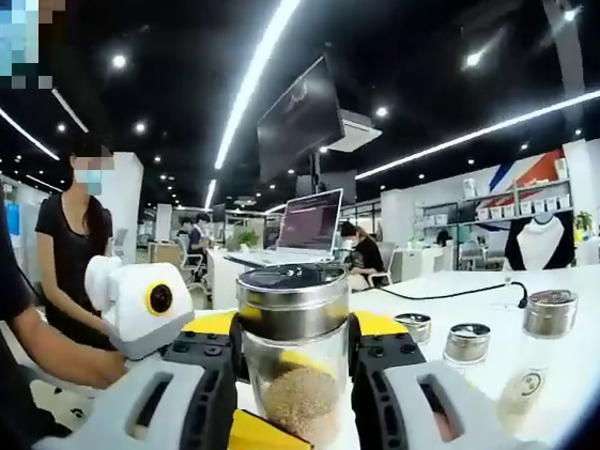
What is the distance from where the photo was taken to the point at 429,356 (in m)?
0.25

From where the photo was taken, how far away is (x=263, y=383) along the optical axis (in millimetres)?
86

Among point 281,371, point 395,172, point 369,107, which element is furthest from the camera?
point 395,172

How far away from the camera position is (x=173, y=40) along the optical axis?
5.111 ft

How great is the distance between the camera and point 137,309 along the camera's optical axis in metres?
0.12

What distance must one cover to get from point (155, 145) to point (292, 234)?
14.948 feet

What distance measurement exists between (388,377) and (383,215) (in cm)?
583.9

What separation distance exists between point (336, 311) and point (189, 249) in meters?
3.76

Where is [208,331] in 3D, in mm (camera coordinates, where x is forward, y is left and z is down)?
(81, 38, 45)

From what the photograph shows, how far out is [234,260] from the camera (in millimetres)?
781

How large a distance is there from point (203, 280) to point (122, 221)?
211.2cm

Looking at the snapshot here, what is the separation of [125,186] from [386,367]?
16.579ft

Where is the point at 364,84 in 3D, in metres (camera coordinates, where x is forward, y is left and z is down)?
(2.544, -0.885, -1.885)

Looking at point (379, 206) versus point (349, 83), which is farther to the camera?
point (379, 206)

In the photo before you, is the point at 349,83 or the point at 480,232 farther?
the point at 480,232

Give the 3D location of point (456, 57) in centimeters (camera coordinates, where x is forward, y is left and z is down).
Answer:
(162.8, -190.5, -196.8)

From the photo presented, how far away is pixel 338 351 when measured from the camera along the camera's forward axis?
0.09 m

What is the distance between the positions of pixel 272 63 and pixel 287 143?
2.14 meters

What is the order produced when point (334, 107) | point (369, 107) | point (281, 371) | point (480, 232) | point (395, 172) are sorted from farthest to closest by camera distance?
point (395, 172) → point (480, 232) → point (369, 107) → point (334, 107) → point (281, 371)

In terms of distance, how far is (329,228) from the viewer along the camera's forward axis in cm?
77.4

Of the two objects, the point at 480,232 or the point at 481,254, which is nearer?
the point at 481,254

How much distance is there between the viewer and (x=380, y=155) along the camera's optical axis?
178.89 inches

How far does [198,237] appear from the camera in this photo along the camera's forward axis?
3.41 metres
